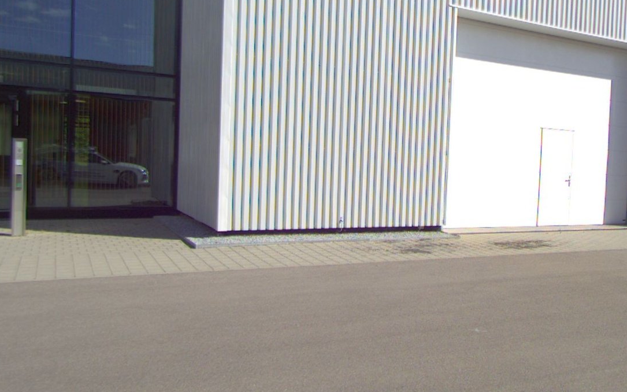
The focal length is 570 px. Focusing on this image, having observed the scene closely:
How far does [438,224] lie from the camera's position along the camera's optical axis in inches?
455

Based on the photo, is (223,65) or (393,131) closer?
(223,65)

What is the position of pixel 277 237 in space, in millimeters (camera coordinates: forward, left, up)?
(9395, 575, -652)

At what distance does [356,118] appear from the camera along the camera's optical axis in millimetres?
10435

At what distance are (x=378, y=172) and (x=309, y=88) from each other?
202 centimetres

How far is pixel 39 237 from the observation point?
29.6 ft

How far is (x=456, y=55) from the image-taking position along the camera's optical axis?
39.4ft

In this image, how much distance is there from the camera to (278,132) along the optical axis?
388 inches

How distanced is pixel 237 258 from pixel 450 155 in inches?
241

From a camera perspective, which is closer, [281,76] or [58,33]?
[281,76]

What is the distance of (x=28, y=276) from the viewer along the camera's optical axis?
652 centimetres

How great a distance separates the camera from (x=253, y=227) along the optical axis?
392 inches

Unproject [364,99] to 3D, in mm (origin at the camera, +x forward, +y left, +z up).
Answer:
(10465, -946, 1721)

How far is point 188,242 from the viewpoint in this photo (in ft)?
29.3

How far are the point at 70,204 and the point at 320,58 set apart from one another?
20.1ft

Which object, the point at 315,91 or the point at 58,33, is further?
the point at 58,33

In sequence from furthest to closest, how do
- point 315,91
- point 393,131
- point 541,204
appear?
point 541,204
point 393,131
point 315,91

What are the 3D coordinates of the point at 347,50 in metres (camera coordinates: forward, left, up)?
(10.33, -0.63, 2.57)

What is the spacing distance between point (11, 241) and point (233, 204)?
126 inches

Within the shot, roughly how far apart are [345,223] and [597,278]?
4560 mm

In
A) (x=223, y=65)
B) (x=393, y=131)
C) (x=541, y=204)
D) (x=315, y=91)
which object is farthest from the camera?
(x=541, y=204)

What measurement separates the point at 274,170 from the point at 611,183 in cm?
958

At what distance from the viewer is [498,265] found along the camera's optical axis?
7956 millimetres
